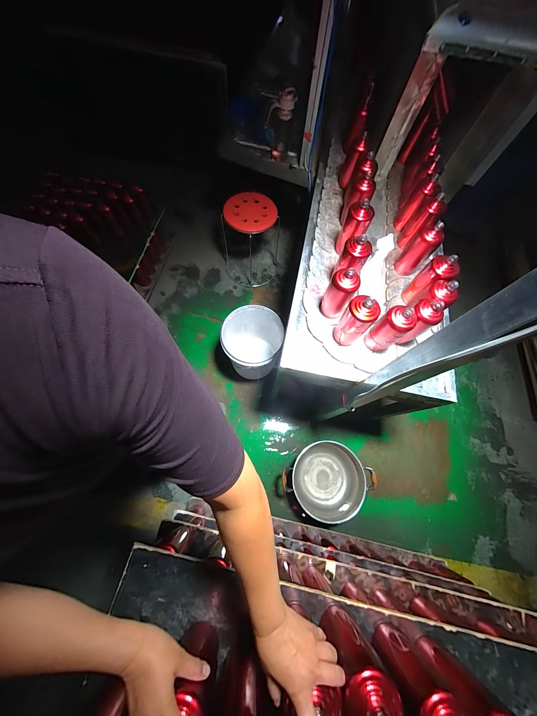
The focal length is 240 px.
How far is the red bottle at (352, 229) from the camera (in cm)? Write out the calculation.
Opposite edges: (364, 200), (339, 254)
Real size ≈ 21.2 cm
Size in the image = √((364 − 339)² + (254 − 200)²) = 60 px
Depth = focal length × real size ÷ size in the image = 240 × 21.2 ÷ 60 = 84.8 cm
